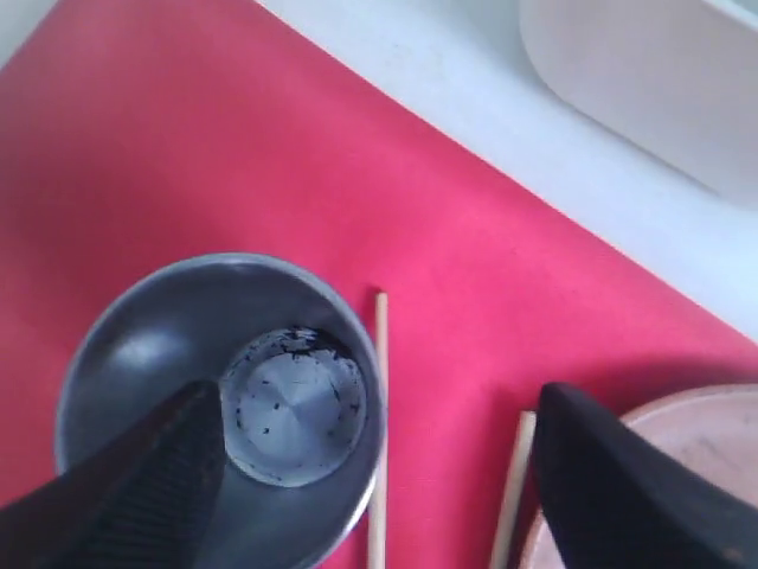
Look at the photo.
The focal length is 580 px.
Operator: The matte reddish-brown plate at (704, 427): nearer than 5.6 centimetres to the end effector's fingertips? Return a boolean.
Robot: false
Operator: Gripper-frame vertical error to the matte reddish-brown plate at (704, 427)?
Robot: down by 4.2 centimetres
